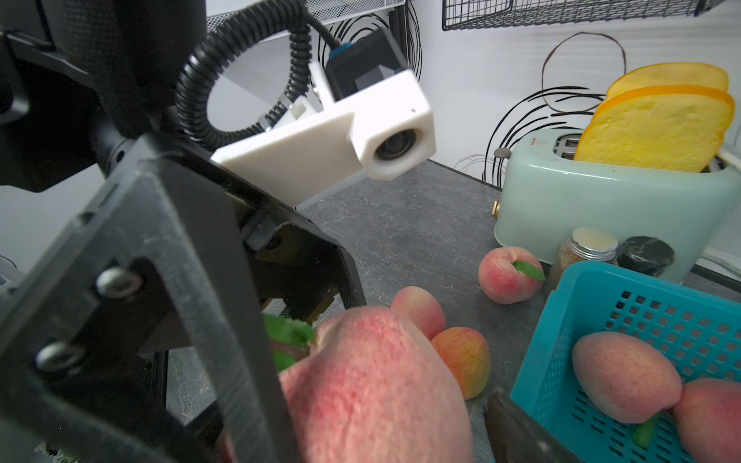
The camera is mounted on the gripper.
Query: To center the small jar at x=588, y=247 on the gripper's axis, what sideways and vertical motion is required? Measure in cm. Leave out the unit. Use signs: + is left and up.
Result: [-24.8, -5.6]
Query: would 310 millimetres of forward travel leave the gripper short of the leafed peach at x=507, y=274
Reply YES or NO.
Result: NO
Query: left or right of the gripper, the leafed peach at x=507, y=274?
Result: right
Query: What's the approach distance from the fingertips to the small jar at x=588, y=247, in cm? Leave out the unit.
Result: 18.7
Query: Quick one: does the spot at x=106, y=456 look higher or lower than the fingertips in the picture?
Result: lower
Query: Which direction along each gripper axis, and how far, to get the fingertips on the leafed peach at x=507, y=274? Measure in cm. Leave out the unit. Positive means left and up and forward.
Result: [-18.7, -11.2, 21.9]
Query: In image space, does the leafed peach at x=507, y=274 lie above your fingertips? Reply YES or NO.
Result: YES
